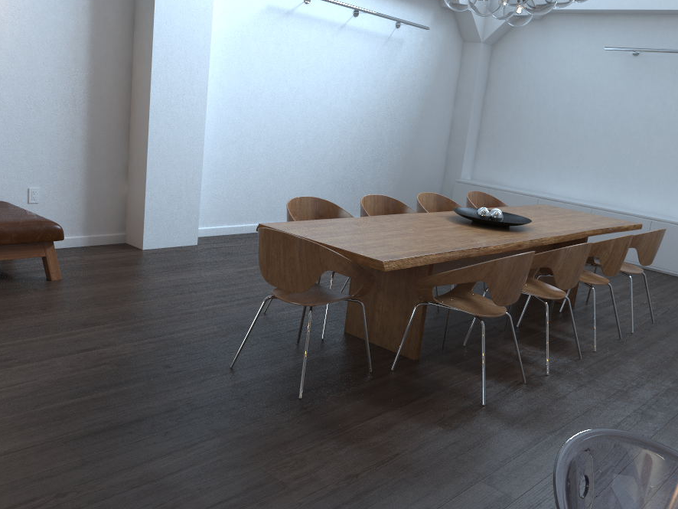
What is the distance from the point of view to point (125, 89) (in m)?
6.06

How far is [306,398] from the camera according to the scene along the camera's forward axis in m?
3.52

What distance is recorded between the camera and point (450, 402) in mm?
3670

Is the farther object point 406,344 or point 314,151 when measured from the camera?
point 314,151

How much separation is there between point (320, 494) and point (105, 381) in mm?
1388

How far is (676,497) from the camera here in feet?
3.91

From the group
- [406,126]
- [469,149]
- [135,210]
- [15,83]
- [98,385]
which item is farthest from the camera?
[469,149]

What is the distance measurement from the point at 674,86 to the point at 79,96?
670 centimetres

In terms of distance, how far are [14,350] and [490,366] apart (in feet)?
9.15

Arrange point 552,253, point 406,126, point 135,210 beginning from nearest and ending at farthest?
point 552,253 < point 135,210 < point 406,126

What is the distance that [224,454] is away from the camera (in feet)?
9.47

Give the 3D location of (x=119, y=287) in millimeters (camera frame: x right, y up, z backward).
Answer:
(-1613, -243, -5023)

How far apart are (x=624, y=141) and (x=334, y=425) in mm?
6846

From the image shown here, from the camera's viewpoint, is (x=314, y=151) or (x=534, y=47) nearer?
(x=314, y=151)

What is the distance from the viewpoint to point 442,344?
4.43 meters

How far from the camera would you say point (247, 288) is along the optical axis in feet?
17.6

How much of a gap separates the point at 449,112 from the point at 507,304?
652 centimetres

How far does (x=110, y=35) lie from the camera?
5843mm

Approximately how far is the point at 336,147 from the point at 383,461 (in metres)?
5.71

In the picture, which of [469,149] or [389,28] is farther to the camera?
[469,149]

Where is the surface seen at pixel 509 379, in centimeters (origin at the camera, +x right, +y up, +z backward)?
(104, -76, -410)

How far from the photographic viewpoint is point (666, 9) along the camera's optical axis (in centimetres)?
785

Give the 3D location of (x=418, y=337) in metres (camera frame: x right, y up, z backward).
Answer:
(0.50, -0.52, -4.20)
